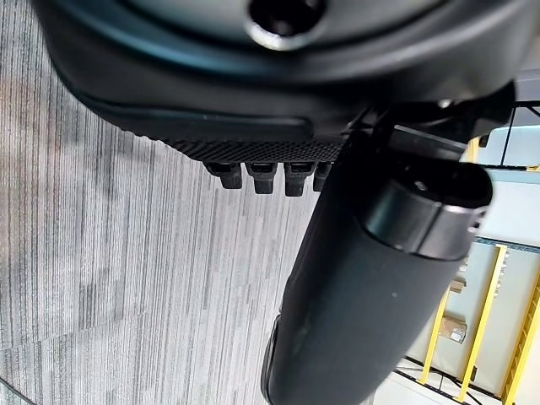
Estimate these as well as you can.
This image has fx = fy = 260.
The depth of the surface at <136, 132> is 0.068 m.
The z-distance from the camera to the surface at <359, 215> is 0.060 m.
Depth-wise, of the surface at <89, 159> and the surface at <347, 386>, the nearer is the surface at <347, 386>.
